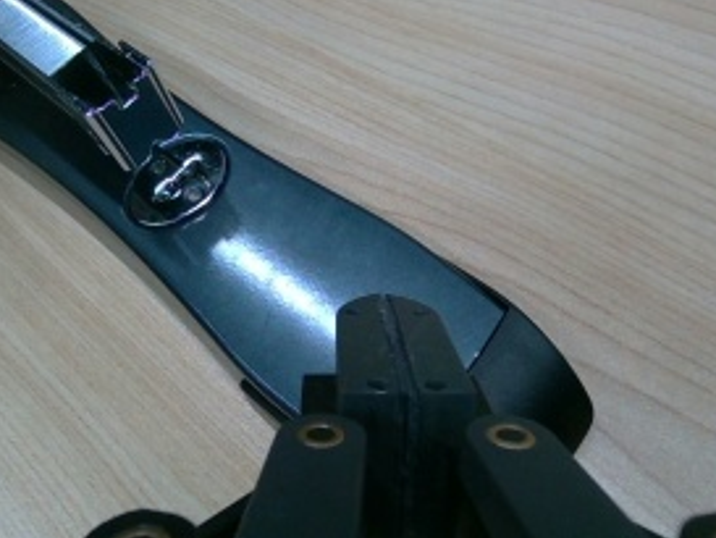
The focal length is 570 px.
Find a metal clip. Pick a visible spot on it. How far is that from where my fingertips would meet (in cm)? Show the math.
Where the fingertips would meet: at (380, 339), depth ~ 11.2 cm
Metal clip: at (174, 177), depth ~ 13.9 cm
Forward = object depth - fingertip depth = 13.9 - 11.2 = 2.7 cm
Right of the fingertips ~ -4.8 cm
Down from the fingertips ~ -3.8 cm
Distance = sqrt(forward**2 + right**2 + down**2) = sqrt(2.7**2 + (-4.8)**2 + (-3.8)**2) = 6.7 cm
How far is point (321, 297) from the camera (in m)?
0.12
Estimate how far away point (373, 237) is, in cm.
12.9
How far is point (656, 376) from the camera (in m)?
0.12
